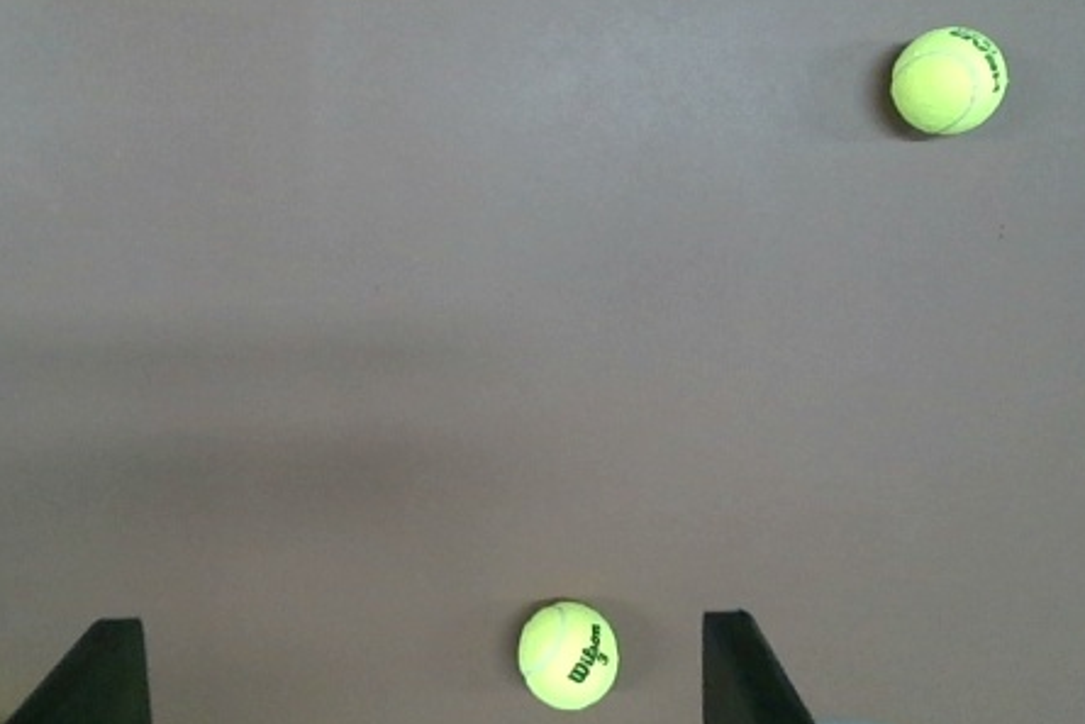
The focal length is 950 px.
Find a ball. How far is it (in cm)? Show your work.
Location: (952, 74)
Edges: (949, 28), (949, 135)
Size in pixels = 135 - 28 = 107 px
Physical size ~ 6.6 cm
Depth = focal length * physical size / size in pixels = 950 * 6.6 / 107 = 58.6 cm
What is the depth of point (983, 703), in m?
0.676
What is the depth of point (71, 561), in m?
0.672
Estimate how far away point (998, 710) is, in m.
0.677
